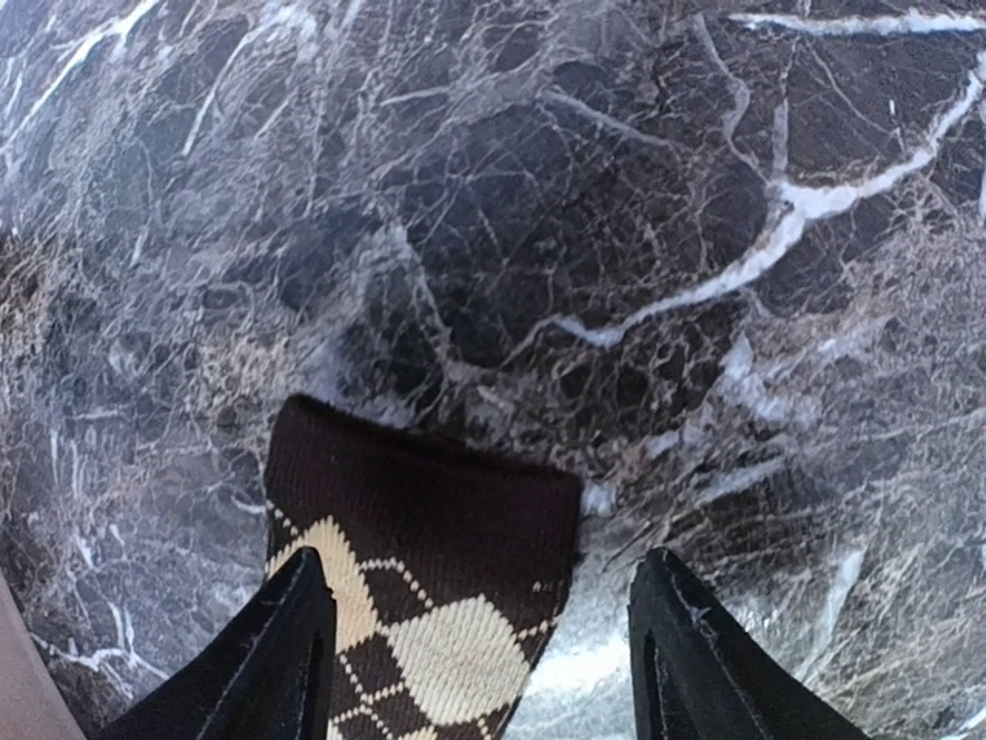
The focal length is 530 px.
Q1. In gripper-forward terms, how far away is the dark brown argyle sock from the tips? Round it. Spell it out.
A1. Two centimetres

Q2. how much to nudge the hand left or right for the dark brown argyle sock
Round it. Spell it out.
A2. One centimetre to the left

